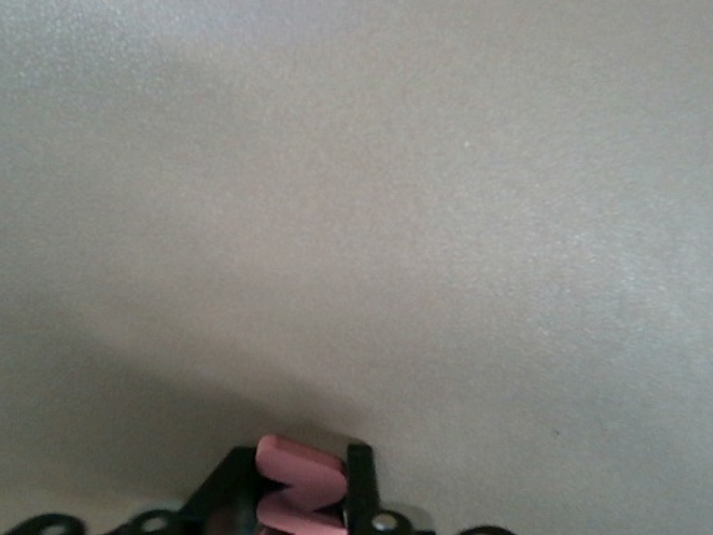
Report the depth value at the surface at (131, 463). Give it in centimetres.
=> 15.0 centimetres
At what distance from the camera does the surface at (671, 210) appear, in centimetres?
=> 15.2 centimetres
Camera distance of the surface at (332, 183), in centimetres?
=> 14.3 centimetres
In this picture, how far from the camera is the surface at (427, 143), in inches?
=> 5.6 inches
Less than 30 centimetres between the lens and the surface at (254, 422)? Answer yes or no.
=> yes
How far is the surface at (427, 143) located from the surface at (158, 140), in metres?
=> 0.066 metres
